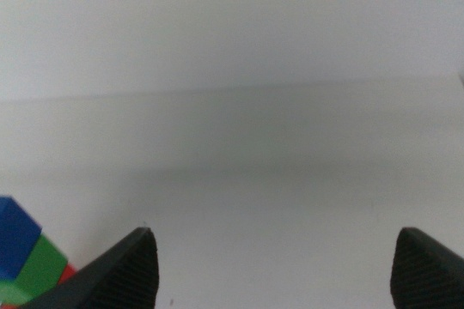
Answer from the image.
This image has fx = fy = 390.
Please report the distance between the fingertips and the blue cube.
Options: 30cm | 14cm

30cm

